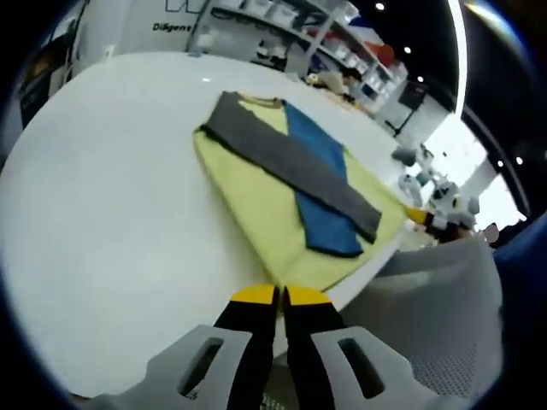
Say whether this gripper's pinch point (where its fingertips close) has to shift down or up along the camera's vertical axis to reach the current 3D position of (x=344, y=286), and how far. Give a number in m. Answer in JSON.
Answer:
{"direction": "down", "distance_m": 0.040}

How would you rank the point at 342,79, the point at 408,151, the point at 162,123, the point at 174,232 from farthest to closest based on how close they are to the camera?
the point at 342,79 > the point at 408,151 > the point at 162,123 > the point at 174,232

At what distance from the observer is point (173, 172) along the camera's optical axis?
176 millimetres

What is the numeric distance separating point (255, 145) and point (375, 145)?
26.48 inches

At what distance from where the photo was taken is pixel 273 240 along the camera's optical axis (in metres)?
0.175

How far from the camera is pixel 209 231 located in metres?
0.156

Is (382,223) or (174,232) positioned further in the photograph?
(382,223)

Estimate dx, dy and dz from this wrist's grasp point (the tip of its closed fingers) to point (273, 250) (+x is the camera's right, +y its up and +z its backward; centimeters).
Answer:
(-0.2, 0.8, -4.4)

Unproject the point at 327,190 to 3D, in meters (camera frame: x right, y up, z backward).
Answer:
(0.075, 0.023, -0.266)

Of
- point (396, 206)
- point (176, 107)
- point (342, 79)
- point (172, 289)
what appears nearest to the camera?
point (172, 289)

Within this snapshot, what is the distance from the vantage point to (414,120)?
145.33 inches

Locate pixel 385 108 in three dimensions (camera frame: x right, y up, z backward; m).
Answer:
(2.992, 2.663, -3.854)

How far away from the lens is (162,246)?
0.417 ft

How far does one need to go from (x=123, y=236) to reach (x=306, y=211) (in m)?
0.198

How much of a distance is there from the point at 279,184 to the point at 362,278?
6.36 inches

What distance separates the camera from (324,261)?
185 millimetres

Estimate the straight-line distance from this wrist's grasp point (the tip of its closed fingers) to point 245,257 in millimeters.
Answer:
40

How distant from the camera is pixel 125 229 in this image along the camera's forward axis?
0.116 meters

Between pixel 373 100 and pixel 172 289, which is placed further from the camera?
pixel 373 100

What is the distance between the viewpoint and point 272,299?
9.0cm

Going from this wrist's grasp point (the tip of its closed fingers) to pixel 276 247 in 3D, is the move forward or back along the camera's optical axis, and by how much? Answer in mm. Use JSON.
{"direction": "forward", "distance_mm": 47}

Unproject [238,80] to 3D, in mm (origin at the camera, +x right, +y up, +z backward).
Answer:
(-132, 414, -492)

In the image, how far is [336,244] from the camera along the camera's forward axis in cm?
20.3

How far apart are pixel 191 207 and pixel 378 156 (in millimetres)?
658

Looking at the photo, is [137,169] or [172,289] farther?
[137,169]

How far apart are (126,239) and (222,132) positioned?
0.198 metres

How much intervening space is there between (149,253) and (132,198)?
6.1 cm
